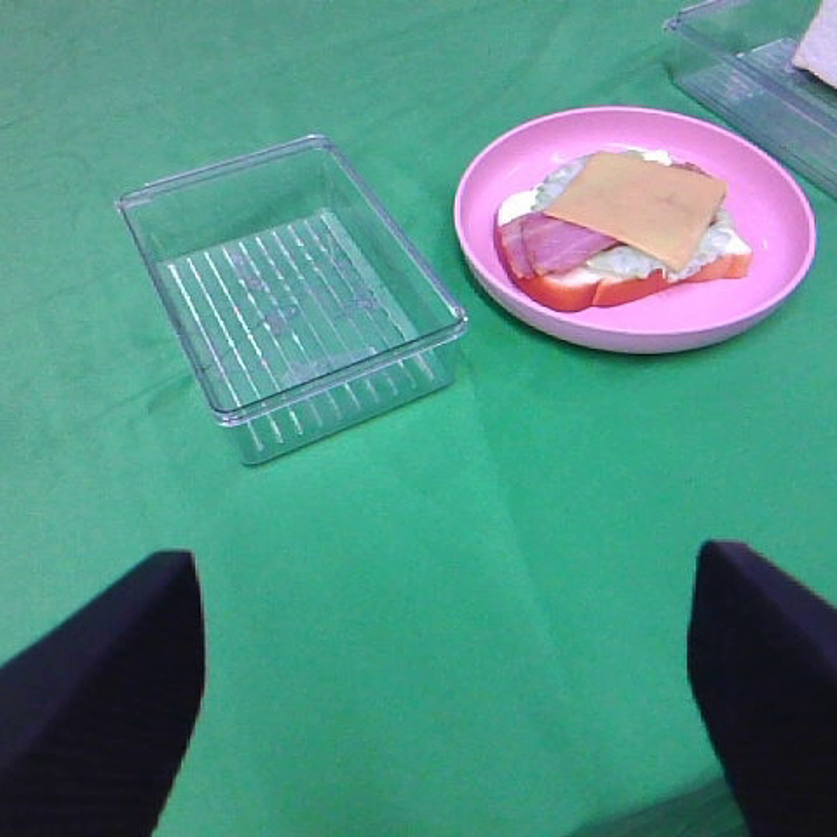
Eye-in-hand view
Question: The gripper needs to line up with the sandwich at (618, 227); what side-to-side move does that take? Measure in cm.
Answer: Roughly 10.7 cm to the right.

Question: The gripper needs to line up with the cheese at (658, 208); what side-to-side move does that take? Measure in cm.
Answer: Roughly 13.3 cm to the right.

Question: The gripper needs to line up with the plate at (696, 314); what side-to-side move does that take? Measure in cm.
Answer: Roughly 15.1 cm to the right.

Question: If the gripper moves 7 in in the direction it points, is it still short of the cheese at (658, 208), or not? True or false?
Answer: true

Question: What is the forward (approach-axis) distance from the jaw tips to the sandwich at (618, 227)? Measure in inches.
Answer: 15.6 in or so.

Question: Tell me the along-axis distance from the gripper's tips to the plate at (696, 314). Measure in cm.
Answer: Estimated 37.1 cm.

